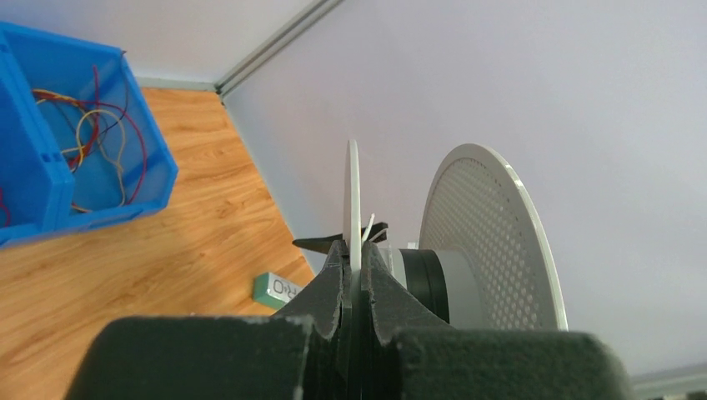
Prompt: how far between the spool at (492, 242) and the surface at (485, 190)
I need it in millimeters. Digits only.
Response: 24

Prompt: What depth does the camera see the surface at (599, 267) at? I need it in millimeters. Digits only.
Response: 725

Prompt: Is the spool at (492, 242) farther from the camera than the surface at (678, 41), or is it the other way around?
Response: surface at (678, 41)

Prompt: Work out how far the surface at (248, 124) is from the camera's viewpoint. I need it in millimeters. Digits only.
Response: 927

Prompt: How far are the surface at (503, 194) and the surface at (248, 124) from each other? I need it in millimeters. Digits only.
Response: 879

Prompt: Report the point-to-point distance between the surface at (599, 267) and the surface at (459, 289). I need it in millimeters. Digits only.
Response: 726

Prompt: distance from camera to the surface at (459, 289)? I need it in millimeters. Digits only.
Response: 157

